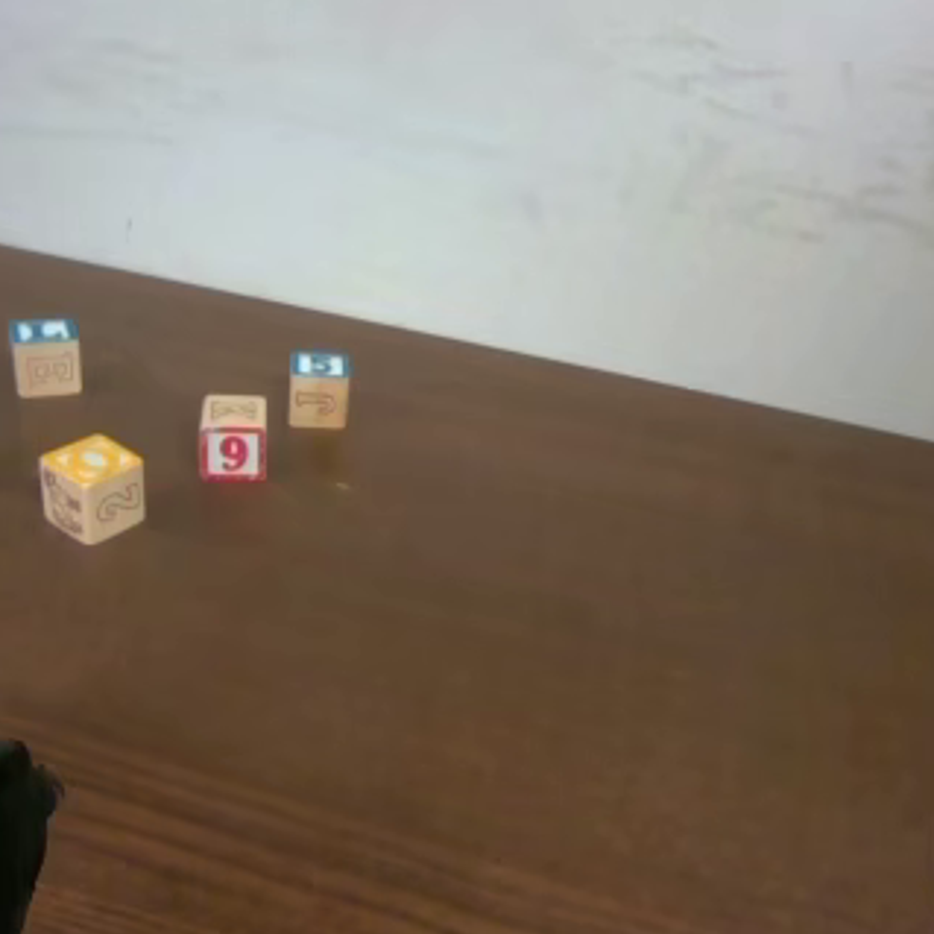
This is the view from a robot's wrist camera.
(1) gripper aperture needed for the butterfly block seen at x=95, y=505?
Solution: approximately 3.8 cm
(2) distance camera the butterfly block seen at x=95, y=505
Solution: approximately 38.5 cm
